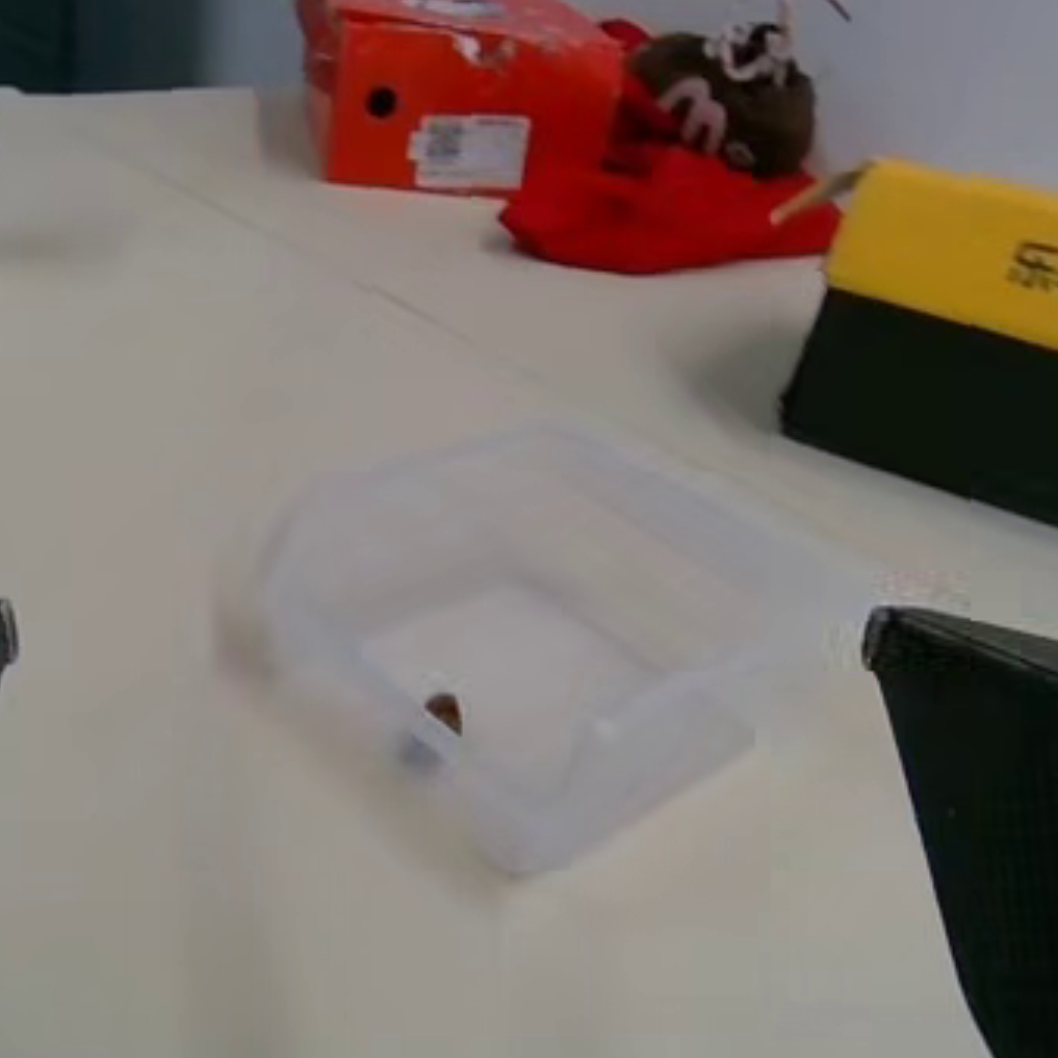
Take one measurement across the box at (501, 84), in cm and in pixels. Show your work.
True span ≈ 17.7 cm
Edges: (307, 66), (617, 96)
Span in pixels = √((617 − 307)² + (96 − 66)²) = 311 px
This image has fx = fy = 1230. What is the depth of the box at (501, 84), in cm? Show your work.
Depth = focal length × true span ÷ span in pixels = 1230 × 17.7 ÷ 311 = 70.0 cm
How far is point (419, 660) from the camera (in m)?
0.319
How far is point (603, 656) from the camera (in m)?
0.329
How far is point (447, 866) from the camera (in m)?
0.258
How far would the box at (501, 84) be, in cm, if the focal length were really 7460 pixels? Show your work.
Depth = focal length × true span ÷ span in pixels = 7460 × 17.7 ÷ 311 = 424.6 cm
